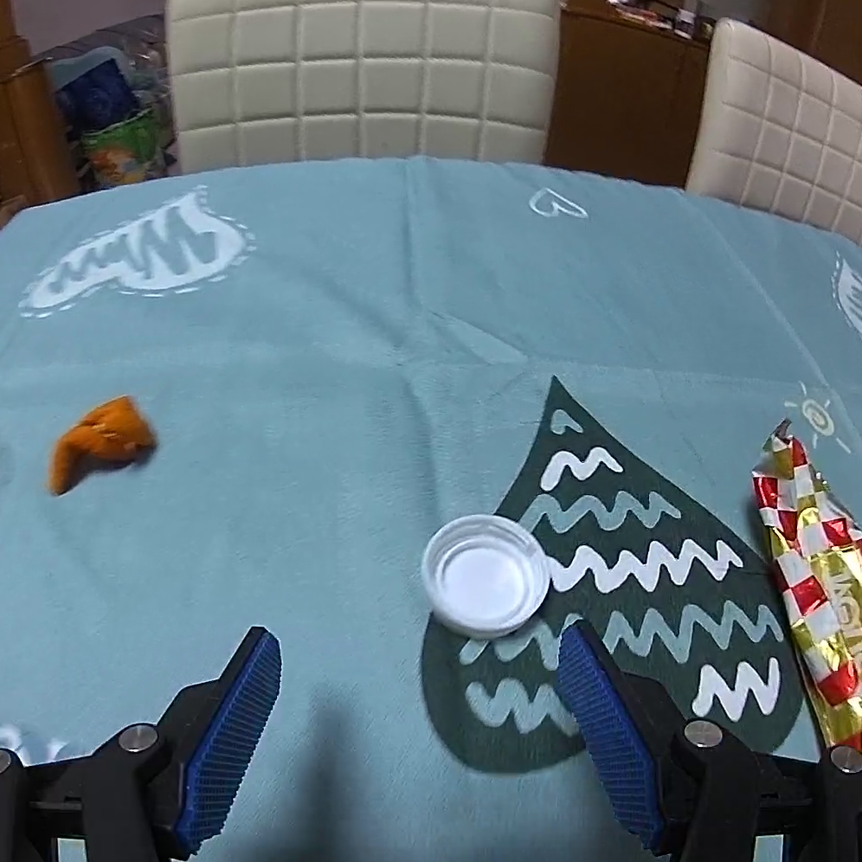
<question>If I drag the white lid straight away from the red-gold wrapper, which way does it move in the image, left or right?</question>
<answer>left</answer>
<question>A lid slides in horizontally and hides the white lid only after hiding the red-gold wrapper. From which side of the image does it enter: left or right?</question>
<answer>right</answer>
